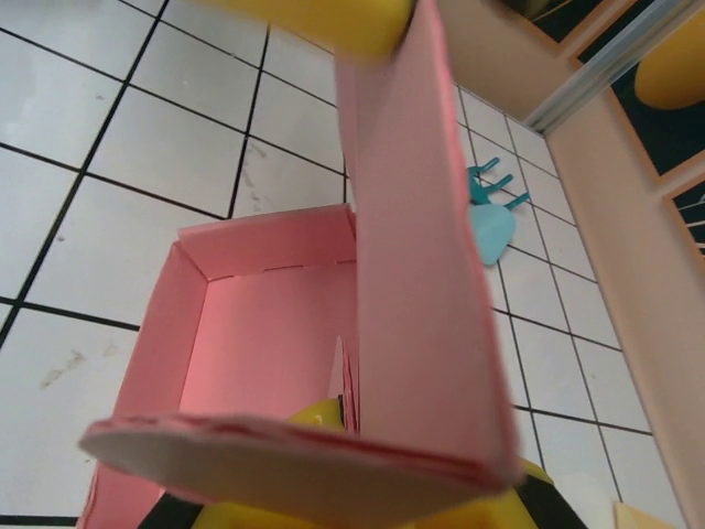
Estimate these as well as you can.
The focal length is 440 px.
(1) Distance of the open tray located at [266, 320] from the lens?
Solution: 9.7 inches
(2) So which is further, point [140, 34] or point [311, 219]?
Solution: point [140, 34]
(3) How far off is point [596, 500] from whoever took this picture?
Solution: 15.2 inches
